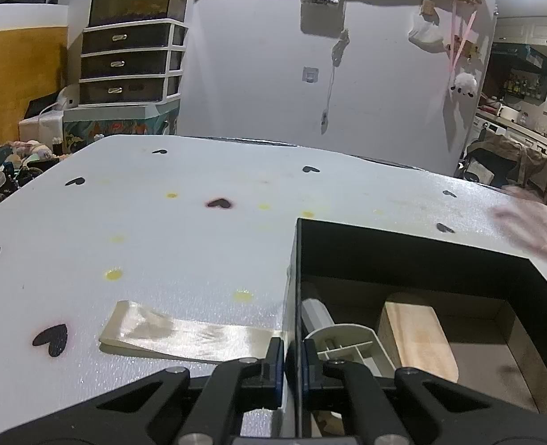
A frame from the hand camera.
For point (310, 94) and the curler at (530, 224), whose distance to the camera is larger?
Point (310, 94)

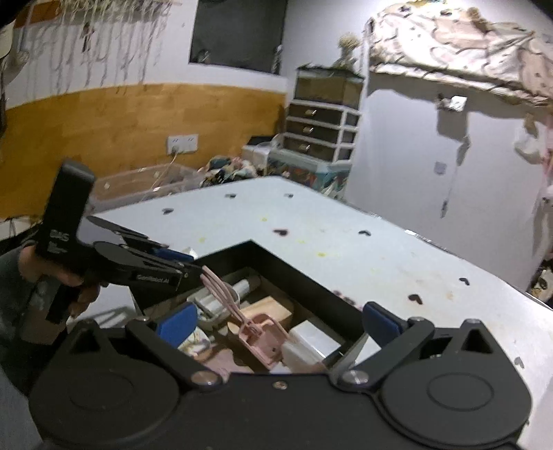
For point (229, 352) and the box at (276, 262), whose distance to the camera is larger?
The box at (276, 262)

